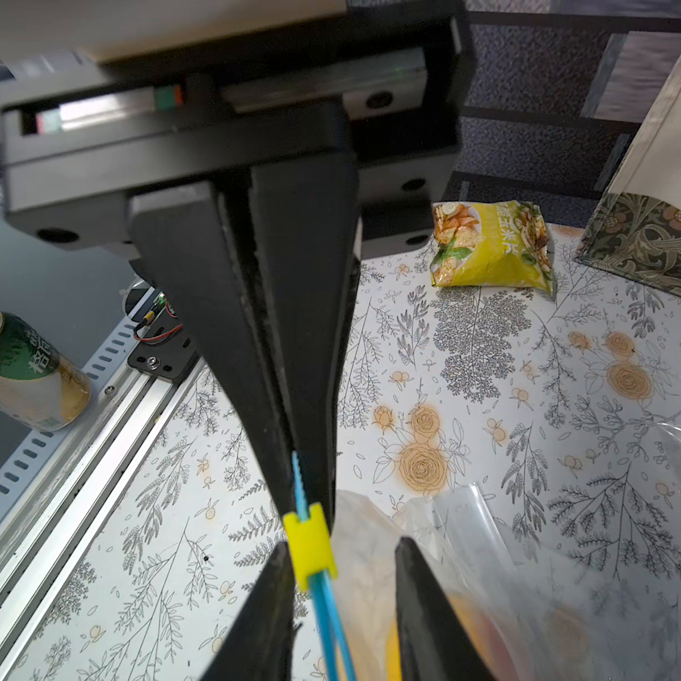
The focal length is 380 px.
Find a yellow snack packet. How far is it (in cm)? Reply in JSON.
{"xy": [491, 237], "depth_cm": 41.9}
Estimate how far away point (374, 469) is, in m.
0.34
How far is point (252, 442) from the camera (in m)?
0.09
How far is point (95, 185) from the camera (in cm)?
7.0
